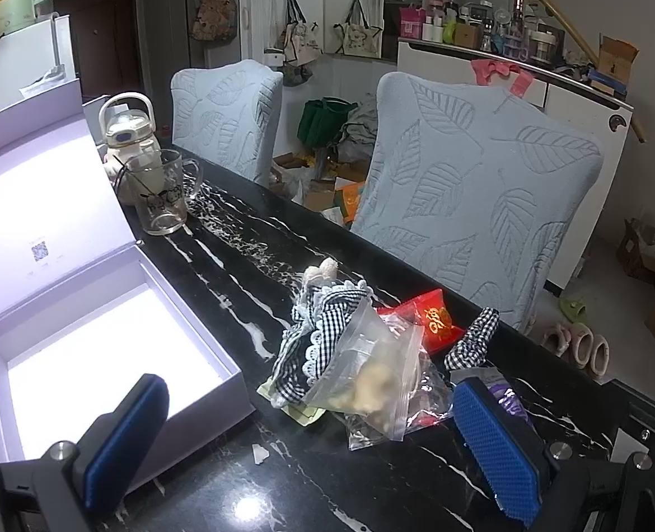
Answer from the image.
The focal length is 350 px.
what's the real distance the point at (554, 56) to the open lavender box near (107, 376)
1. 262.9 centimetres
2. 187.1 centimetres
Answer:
2
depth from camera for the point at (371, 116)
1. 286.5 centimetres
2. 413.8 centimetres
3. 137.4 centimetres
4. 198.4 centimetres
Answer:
4
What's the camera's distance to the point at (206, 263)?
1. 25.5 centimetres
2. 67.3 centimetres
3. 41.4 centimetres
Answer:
3
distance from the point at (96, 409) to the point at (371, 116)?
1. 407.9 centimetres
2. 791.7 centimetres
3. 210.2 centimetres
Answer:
3
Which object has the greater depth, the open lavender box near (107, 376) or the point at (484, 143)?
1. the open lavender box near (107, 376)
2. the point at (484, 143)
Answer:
2
